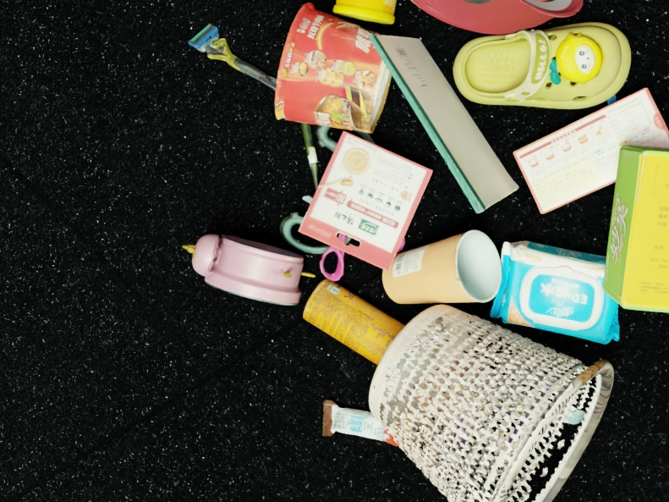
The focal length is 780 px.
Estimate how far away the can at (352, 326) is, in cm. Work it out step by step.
Opposite edges: (310, 295), (389, 344)
Actual span parallel to the image plane ≈ 11.2 cm
Apparent span = √((389 − 310)² + (344 − 295)²) = 93 px
Distance from the camera = focal length × actual span ÷ apparent span = 780 × 11.2 ÷ 93 = 93.9 cm
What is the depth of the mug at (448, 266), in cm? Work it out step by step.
Opposite edges: (382, 272), (501, 269)
Actual span parallel to the image plane ≈ 13.4 cm
Apparent span = √((501 − 382)² + (272 − 269)²) = 119 px
Distance from the camera = focal length × actual span ÷ apparent span = 780 × 13.4 ÷ 119 = 87.8 cm
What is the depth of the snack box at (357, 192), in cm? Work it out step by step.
Opposite edges: (389, 151), (344, 252)
Actual span parallel to the image plane ≈ 12.7 cm
Apparent span = √((389 − 344)² + (252 − 151)²) = 111 px
Distance from the camera = focal length × actual span ÷ apparent span = 780 × 12.7 ÷ 111 = 89.2 cm
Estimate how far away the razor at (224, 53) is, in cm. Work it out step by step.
Opposite edges: (198, 32), (276, 85)
Actual span parallel to the image plane ≈ 11.8 cm
Apparent span = √((276 − 198)² + (85 − 32)²) = 94 px
Distance from the camera = focal length × actual span ÷ apparent span = 780 × 11.8 ÷ 94 = 97.9 cm
